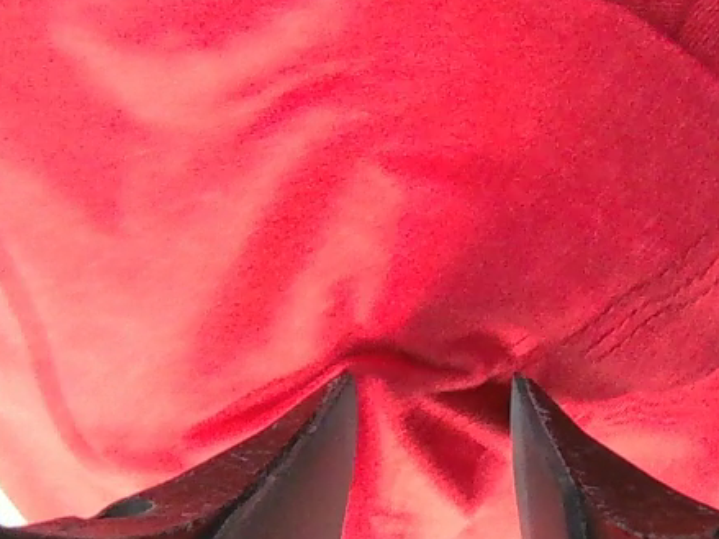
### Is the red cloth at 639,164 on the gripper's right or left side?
right

